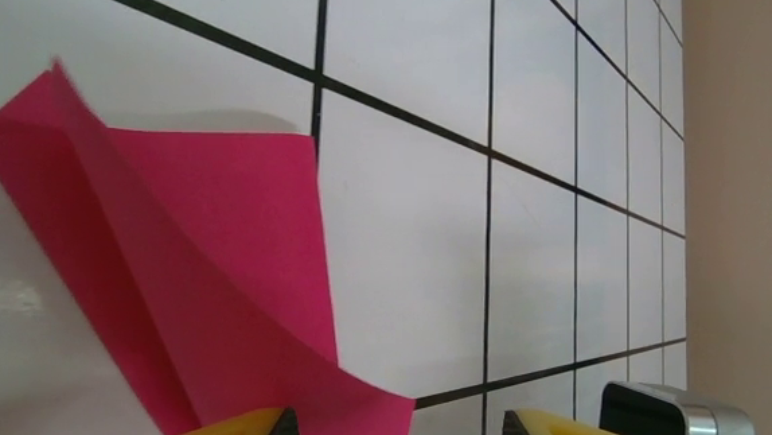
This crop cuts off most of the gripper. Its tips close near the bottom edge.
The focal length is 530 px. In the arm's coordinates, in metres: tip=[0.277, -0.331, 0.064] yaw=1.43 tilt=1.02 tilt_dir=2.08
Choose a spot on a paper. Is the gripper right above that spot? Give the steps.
Paper: at (236, 268)
Spot straight below the gripper: (219, 392)
Gap right in the picture ≈ 0.003 m
Gap up in the picture ≈ 0.030 m
Picture right, in the arm's axes = (cos(yaw), sin(yaw)) = (cos(1.43), sin(1.43)) = (0.140, 0.990)
Picture up, in the arm's axes = (-sin(yaw), cos(yaw)) = (-0.990, 0.140)
Move = gap right × picture right + gap up × picture up = 0.003 × (0.140, 0.990) + 0.030 × (-0.990, 0.140) = (-0.029, 0.007) m
Goal = tip + move = (0.277, -0.331) + (-0.029, 0.007) = (0.248, -0.324) m
Distance to move = √((-0.029)² + 0.007²) = 0.030 m
Lined up (within 0.02 m)? 0.030 ≥ 0.02, so no
